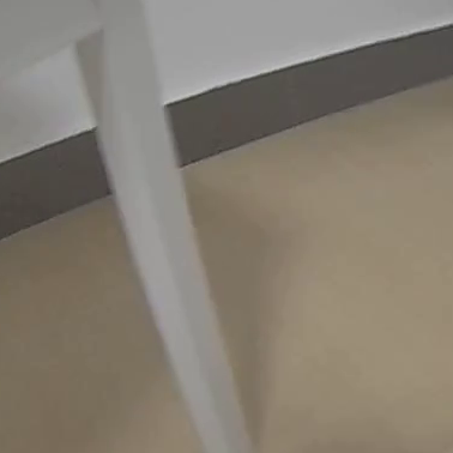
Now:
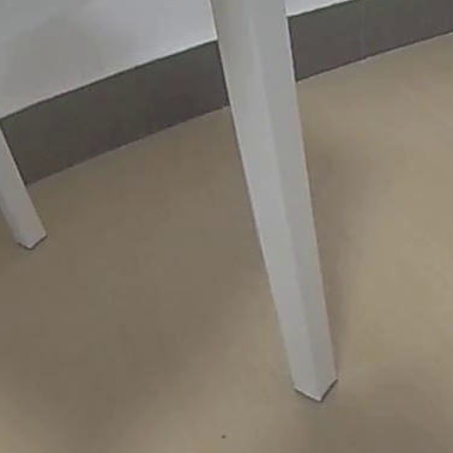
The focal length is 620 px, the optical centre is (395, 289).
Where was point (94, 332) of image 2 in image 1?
[15, 412]
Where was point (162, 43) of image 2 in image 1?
[77, 120]
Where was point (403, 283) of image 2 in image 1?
[325, 357]
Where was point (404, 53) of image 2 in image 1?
[334, 120]
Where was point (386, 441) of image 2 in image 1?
out of view
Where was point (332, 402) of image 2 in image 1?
out of view
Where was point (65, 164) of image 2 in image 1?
out of view
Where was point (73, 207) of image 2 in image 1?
out of view
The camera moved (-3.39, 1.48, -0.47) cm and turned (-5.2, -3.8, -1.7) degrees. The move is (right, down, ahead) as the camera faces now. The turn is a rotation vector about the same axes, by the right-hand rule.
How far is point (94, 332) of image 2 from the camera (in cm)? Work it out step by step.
Same point in image 1: (15, 412)
Lens distortion: too large to triangulate
Estimated depth: about 52.9 cm
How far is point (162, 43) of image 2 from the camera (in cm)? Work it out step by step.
Same point in image 1: (77, 120)
Lens distortion: too large to triangulate
Estimated depth: about 67.0 cm
